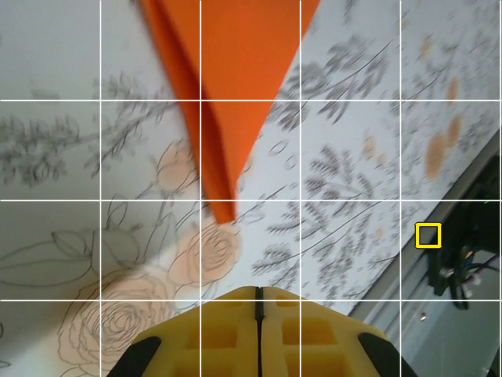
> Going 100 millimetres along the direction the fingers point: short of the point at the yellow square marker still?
Yes
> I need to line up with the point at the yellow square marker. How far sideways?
Right: 163 millimetres
